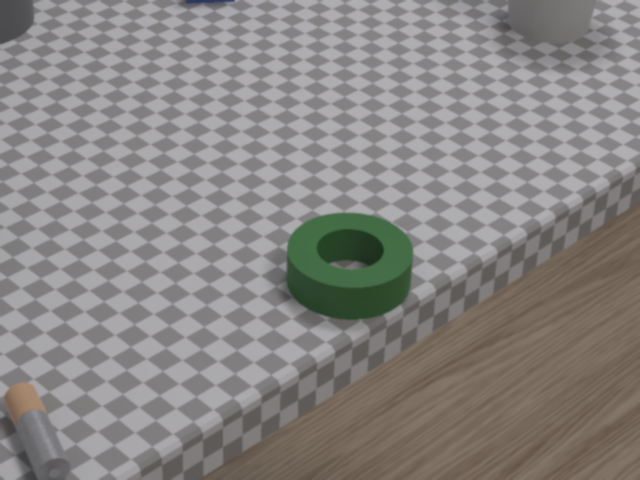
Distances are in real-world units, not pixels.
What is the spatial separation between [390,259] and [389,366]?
1.265m

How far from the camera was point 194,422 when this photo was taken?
0.687m

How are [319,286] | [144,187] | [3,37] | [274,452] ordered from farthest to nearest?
1. [274,452]
2. [3,37]
3. [144,187]
4. [319,286]

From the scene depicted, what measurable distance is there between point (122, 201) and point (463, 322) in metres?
1.303

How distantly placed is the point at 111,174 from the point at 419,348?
4.053 feet

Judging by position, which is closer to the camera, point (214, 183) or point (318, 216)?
point (318, 216)

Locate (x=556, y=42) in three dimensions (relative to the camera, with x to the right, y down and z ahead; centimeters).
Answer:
(14.2, -11.9, 96.5)

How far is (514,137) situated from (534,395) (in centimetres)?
113.2

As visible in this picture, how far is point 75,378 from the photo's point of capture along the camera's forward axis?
0.708m

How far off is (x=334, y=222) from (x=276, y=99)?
0.487 feet

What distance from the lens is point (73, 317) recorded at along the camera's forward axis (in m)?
0.742

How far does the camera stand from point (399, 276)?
29.31 inches

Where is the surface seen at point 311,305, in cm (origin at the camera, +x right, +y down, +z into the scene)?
(-0.4, 3.1, 74.9)

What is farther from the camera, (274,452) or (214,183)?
(274,452)

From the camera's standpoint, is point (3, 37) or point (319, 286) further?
point (3, 37)

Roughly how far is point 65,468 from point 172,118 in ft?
0.924

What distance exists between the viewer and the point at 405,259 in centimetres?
75.4

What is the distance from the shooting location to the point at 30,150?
85.4cm

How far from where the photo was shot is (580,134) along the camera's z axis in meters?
0.883

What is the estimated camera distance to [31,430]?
661mm

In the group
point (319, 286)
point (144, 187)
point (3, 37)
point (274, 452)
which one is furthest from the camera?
point (274, 452)

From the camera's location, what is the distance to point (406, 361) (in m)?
2.017

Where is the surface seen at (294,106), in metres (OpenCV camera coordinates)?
(-0.014, -0.075, 0.898)
